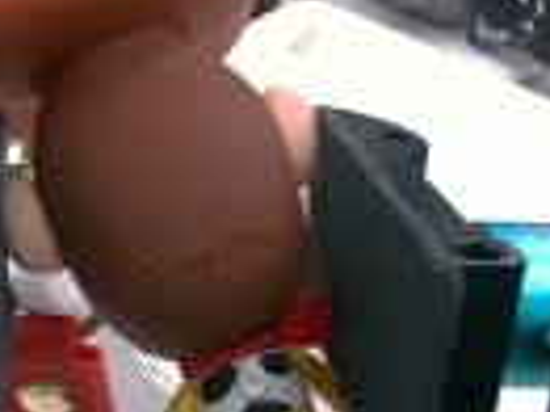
Input: How far back from the lens is the spot at (304, 39)?
1) 27.1 inches
2) 111.1 inches
3) 43.4 inches
4) 69.4 inches
Output: 1
Input: Given the spot at (480, 409) and the spot at (291, 56), return the one farther from the camera.
1) the spot at (291, 56)
2) the spot at (480, 409)
Output: 1
Input: How far is the spot at (480, 409) from the spot at (291, 56)?
1) 7.8 inches
2) 23.3 inches
3) 13.4 inches
4) 4.5 inches
Output: 2
